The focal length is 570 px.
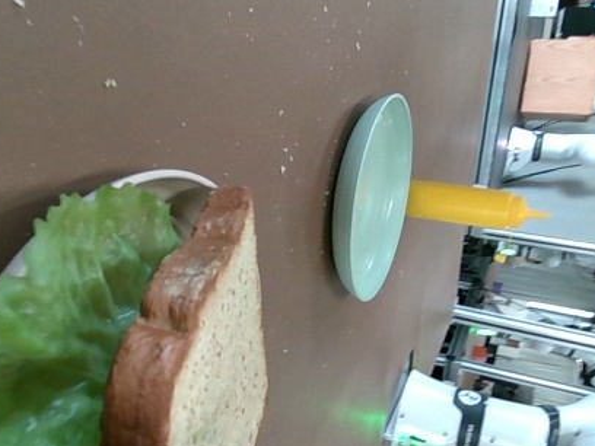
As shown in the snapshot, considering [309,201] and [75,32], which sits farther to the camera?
[309,201]

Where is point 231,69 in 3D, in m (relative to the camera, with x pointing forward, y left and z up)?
(0.310, 0.036, 0.082)

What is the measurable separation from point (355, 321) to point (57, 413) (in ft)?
1.623

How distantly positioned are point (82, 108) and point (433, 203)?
1.744ft

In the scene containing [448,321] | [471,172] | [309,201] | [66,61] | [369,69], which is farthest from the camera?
[448,321]

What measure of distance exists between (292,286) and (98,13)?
26.5 cm

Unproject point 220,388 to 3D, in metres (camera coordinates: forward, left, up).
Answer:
(0.167, 0.023, -0.050)

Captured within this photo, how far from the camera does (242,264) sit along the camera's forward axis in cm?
17.9

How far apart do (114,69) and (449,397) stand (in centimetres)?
89.0

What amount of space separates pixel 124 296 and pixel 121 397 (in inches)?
2.29

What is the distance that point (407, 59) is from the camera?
2.147ft

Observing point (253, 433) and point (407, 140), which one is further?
point (407, 140)

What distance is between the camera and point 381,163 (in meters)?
0.579

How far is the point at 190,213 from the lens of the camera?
25.4cm

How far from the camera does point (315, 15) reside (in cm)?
40.2

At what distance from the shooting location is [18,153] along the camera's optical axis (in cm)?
19.1

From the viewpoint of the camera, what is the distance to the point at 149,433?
0.127 metres

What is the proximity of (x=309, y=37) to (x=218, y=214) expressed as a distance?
0.250 metres

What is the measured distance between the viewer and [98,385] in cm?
16.8

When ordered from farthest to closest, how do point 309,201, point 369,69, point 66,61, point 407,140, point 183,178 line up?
point 407,140, point 369,69, point 309,201, point 183,178, point 66,61

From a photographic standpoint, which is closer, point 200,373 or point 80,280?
point 200,373

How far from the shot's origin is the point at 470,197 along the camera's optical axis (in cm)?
68.4

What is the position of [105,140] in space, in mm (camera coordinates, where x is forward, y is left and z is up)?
(229, 77, 33)
